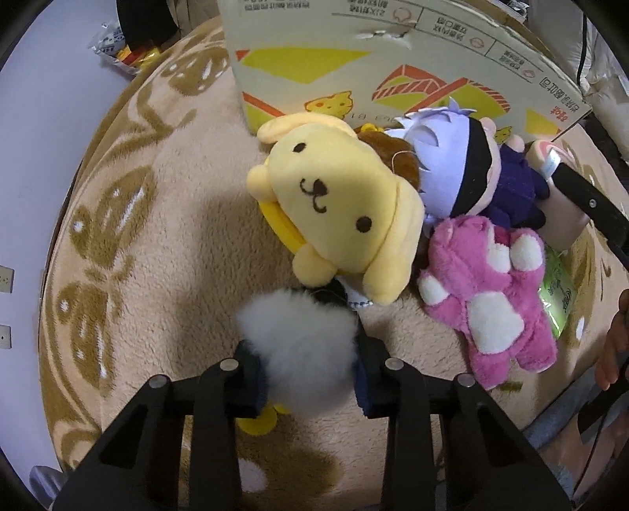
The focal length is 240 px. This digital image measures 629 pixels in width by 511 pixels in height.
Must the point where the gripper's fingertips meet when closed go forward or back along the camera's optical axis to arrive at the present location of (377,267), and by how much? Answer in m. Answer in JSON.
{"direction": "back", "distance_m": 0.033}

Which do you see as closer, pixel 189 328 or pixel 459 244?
pixel 459 244

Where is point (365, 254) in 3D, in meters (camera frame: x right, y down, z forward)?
(0.022, -0.001, 0.097)

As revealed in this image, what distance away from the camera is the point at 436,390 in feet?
0.221

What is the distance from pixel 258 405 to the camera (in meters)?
0.068

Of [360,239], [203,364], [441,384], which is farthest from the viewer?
[203,364]

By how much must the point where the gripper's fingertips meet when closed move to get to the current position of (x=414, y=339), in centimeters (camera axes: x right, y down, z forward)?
(6.3, 1.6, 0.1)

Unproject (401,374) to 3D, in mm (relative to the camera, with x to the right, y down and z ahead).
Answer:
(32, 41, 74)

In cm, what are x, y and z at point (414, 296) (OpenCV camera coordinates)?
(6.4, 2.5, 13.8)

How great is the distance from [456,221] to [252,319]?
0.372 feet

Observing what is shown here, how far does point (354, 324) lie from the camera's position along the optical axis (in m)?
0.097

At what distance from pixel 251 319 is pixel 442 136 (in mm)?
129

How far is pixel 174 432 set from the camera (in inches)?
2.15

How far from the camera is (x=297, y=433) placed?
0.381 ft

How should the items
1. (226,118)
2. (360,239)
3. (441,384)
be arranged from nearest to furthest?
(441,384) < (360,239) < (226,118)

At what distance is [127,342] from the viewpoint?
122 mm

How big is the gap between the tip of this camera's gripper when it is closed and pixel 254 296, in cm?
3.3

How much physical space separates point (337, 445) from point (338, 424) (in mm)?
16

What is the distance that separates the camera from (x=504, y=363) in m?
0.103

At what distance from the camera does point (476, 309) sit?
106 millimetres

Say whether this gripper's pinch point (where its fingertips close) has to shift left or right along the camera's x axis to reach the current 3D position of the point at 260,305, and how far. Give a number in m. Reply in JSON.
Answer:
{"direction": "left", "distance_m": 0.021}

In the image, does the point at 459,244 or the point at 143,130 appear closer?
the point at 459,244

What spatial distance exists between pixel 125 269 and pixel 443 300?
0.206 metres

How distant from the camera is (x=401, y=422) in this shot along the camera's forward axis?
53mm

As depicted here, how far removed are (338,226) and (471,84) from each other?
4.43 inches

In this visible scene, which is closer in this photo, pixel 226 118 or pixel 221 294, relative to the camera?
pixel 221 294

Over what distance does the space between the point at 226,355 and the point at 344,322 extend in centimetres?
7.4
